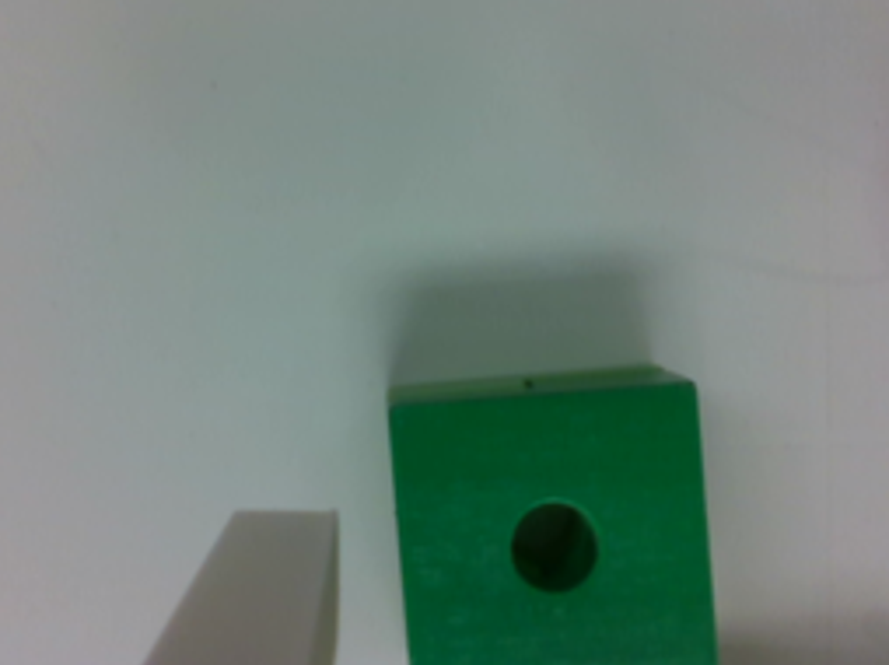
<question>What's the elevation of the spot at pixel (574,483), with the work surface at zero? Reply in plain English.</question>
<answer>It's 27 mm up.</answer>
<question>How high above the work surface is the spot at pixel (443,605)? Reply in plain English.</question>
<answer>It's 28 mm up.</answer>
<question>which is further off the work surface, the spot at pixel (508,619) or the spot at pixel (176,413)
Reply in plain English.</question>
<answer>The spot at pixel (508,619) is higher.</answer>
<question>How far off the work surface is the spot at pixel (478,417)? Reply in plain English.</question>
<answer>It's 27 mm up.</answer>
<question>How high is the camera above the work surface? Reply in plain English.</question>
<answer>It's 233 mm up.</answer>
